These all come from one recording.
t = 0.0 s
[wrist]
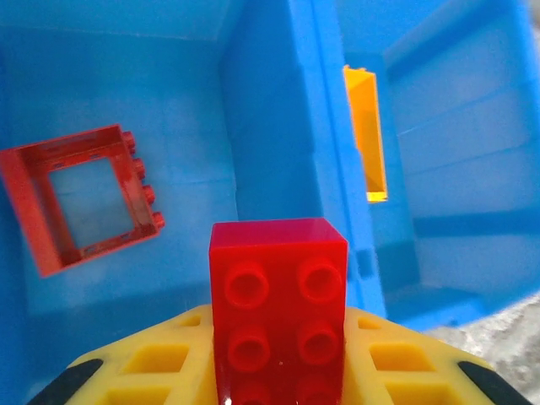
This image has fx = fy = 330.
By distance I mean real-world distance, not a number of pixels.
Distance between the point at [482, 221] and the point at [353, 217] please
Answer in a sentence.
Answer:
I get 14.6 centimeters.
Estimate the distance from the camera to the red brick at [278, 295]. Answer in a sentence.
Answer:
That's 7.2 centimeters.
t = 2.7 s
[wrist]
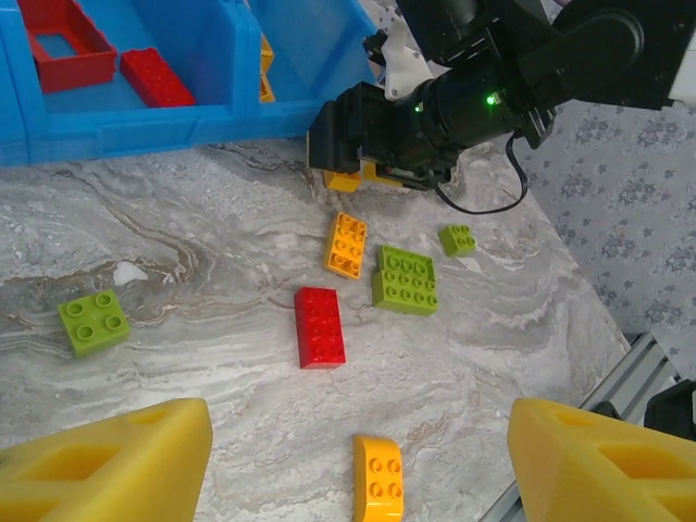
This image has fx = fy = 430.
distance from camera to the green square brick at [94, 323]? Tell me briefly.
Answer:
Roughly 26.0 centimeters.
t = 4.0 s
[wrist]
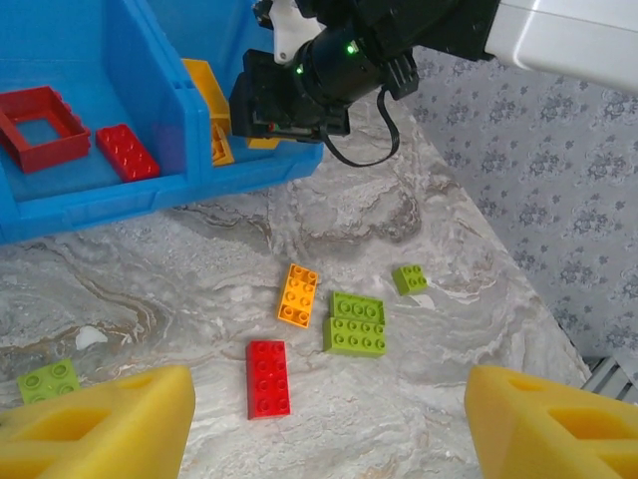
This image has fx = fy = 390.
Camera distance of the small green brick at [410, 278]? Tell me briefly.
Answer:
About 47.3 centimeters from the camera.
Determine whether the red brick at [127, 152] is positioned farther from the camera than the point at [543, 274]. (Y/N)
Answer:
N
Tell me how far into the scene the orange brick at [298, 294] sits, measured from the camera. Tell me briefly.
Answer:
39.3 centimeters, roughly.
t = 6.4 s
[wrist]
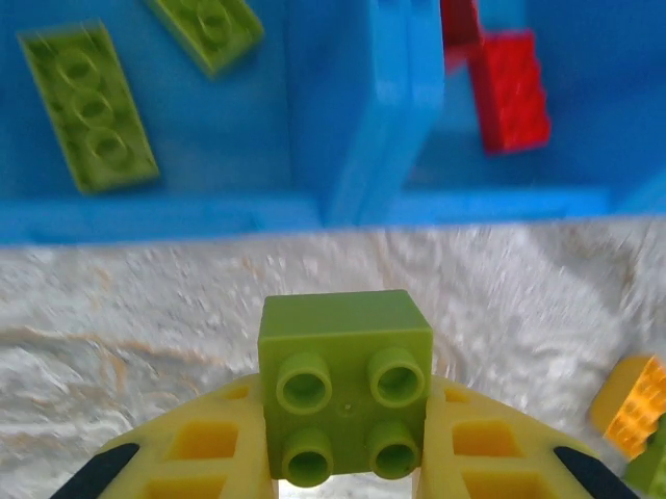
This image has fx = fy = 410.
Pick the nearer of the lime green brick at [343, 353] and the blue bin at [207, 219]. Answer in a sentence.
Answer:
The closer one is the lime green brick.
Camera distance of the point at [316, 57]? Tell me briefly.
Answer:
Maybe 15.8 centimeters.
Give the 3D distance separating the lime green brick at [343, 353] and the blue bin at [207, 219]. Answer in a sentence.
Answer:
I'd say 9.7 centimeters.
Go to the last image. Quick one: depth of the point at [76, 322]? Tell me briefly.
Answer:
About 18.8 centimeters from the camera.
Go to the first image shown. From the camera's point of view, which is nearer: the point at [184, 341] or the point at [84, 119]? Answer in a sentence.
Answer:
The nearer one is the point at [184, 341].
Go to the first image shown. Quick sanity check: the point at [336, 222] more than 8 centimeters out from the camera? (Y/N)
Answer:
Y
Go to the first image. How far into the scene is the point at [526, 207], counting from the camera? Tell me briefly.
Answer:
20.0 centimeters.
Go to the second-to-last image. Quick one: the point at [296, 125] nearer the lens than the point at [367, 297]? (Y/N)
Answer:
Y
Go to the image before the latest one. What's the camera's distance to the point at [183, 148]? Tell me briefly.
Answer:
Maybe 34.2 centimeters.
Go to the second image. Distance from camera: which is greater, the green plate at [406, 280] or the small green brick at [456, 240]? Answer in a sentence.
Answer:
That would be the small green brick.
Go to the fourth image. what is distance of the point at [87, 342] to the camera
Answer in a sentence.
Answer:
It's 18.9 centimeters away.
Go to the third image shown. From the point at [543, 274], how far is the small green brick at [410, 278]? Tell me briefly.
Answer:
Around 34.0 centimeters, point to point.
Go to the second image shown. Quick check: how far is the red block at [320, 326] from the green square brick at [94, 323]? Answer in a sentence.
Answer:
I get 15.7 centimeters.
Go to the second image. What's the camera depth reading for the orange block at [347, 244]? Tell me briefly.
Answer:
Roughly 39.5 centimeters.
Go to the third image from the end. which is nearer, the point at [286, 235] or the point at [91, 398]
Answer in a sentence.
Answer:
Pretty sure it's the point at [91, 398].
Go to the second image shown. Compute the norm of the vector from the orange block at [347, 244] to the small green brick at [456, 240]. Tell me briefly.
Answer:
Approximately 15.2 centimeters.
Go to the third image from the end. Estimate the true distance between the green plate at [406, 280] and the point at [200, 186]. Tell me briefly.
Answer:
Best guess: 20.5 centimeters.
